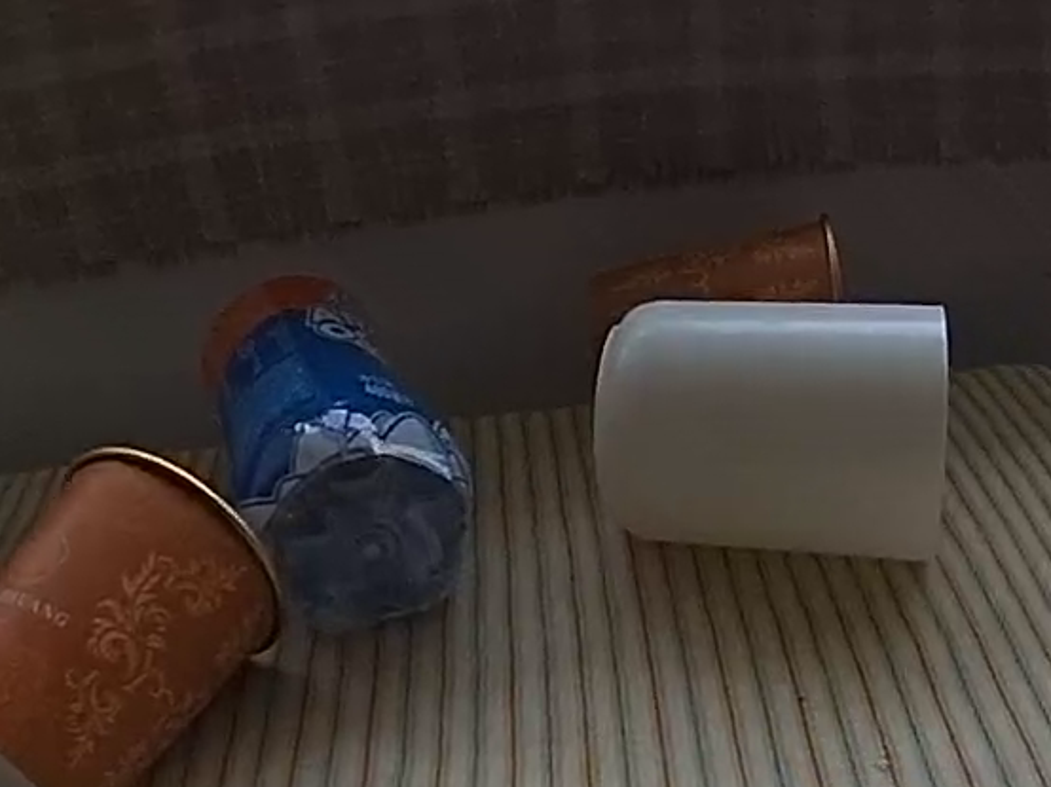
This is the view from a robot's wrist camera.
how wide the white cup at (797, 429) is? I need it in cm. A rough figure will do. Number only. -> 9
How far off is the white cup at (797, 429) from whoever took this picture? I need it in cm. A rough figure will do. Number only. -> 30
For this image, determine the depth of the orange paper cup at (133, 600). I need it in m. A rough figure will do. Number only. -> 0.26
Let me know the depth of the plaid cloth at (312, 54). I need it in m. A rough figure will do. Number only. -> 0.39
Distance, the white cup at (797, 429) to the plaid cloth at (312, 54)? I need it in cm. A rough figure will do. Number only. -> 22
